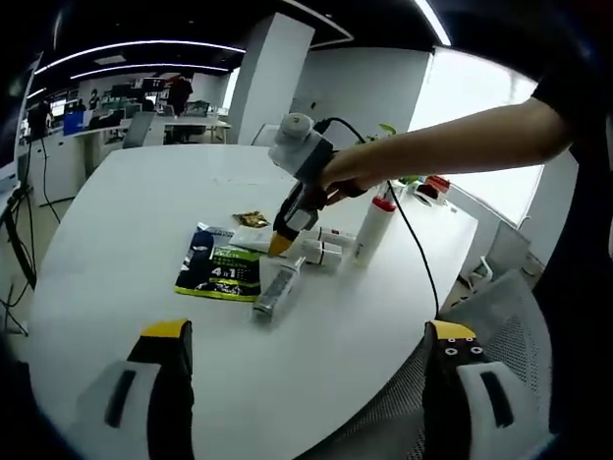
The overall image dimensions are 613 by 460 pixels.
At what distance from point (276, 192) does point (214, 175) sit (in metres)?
0.212

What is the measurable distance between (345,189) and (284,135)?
0.378ft

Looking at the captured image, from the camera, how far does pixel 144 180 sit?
45.2 cm

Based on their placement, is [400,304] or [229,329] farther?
[400,304]

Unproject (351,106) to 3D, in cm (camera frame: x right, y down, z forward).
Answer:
(67.8, -189.0, 273.1)

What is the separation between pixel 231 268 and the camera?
0.286 m

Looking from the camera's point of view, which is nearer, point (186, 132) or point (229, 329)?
point (229, 329)

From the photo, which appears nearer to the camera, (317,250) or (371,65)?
(317,250)

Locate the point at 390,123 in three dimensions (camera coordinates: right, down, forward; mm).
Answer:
(1125, -1439, 2371)

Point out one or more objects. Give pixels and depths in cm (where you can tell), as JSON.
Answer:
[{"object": "red cap", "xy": [383, 203], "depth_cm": 32.4}, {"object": "round white table", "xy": [108, 212]}]

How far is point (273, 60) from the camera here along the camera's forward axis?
85.22 inches

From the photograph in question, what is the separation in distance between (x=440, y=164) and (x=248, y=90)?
9.703 feet

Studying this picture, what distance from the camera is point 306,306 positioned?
0.888 feet

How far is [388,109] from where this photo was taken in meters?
2.335

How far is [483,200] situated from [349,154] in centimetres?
248.2

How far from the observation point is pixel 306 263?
34.9 cm

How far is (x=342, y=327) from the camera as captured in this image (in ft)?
0.827

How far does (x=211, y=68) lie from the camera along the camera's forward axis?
4.290 meters
